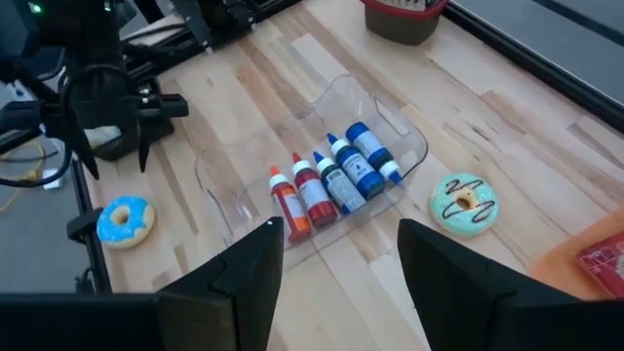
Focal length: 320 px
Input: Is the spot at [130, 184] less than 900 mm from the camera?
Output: Yes.
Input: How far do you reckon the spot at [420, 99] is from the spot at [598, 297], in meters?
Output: That's roughly 0.349 m.
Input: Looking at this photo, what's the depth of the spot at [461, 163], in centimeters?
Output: I'd estimate 46.4 cm.
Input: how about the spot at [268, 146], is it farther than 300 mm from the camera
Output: Yes.
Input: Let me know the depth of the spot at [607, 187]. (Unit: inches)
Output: Around 16.4 in.
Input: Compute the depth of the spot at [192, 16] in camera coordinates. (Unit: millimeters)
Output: 689 mm or so.
